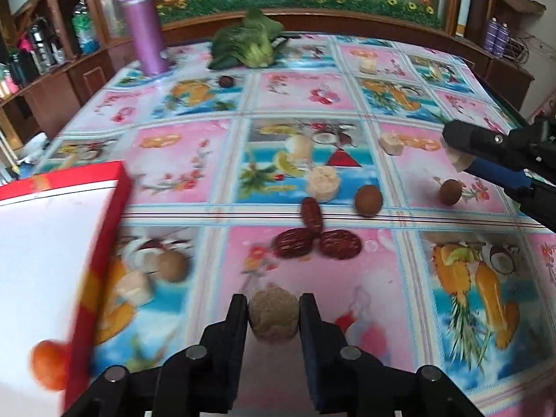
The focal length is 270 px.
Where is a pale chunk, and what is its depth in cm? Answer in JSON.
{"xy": [136, 290], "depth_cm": 15.6}
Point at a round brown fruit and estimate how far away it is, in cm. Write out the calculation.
Position in the image: (368, 199)
Opposite edges: (368, 184), (368, 217)
Size in the image = 217 − 184 = 33 px
Physical size ≈ 2.4 cm
Distance = focal length × physical size / size in the image = 270 × 2.4 / 33 = 19.6 cm
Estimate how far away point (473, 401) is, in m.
0.108
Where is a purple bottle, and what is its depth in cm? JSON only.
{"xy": [141, 30], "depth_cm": 34.3}
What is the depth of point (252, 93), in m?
0.324
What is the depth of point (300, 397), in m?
0.128
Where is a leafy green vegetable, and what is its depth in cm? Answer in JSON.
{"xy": [248, 45], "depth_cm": 34.3}
